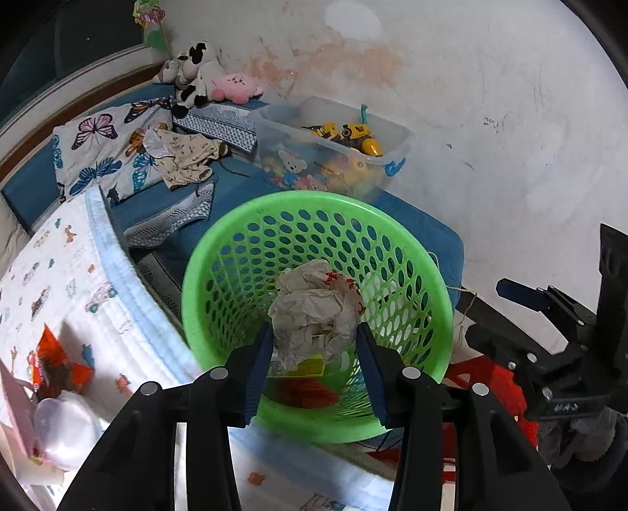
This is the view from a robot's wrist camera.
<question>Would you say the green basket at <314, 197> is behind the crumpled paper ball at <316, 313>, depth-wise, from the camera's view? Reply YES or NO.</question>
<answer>YES</answer>
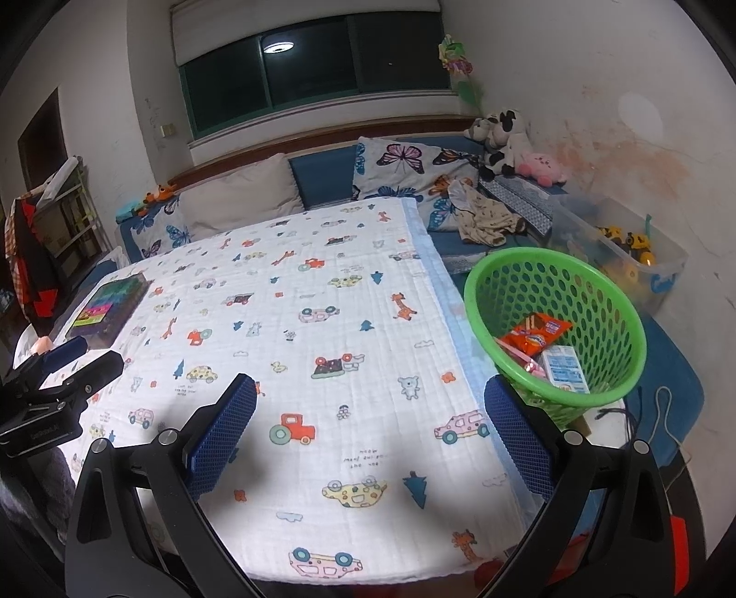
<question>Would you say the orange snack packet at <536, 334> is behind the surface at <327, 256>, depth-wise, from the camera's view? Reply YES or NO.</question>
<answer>NO</answer>
